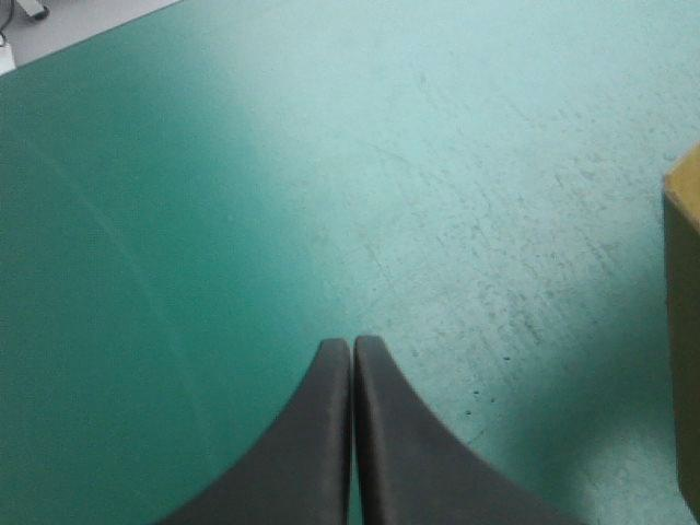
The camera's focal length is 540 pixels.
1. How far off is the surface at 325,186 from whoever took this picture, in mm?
396 millimeters
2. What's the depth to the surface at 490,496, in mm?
62 millimeters
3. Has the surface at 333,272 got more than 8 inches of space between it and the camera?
Yes
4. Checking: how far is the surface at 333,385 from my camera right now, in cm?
9.4 centimeters
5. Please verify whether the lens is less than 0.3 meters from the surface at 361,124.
No
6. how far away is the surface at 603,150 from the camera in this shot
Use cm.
38.9 centimeters
